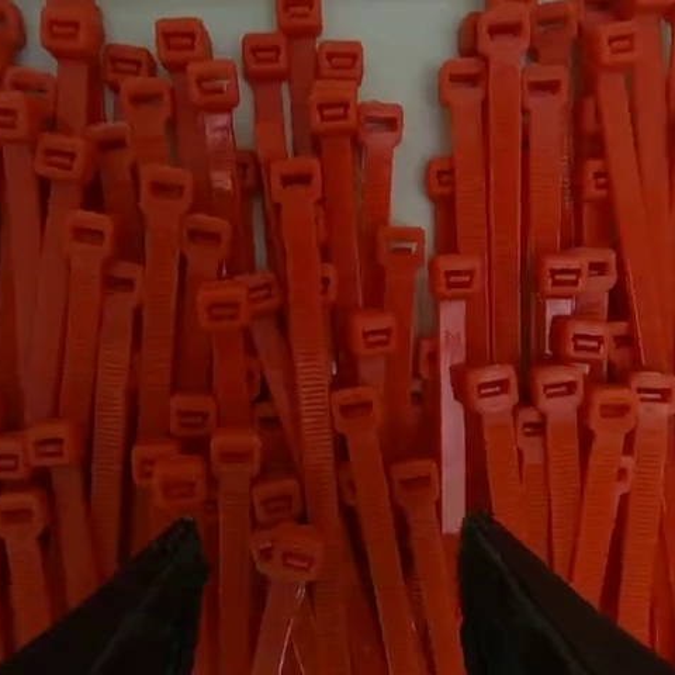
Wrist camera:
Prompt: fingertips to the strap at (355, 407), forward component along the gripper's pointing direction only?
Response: about 2.0 cm

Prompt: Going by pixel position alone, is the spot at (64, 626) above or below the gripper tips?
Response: below

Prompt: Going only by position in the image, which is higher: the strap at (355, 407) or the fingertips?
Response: the strap at (355, 407)

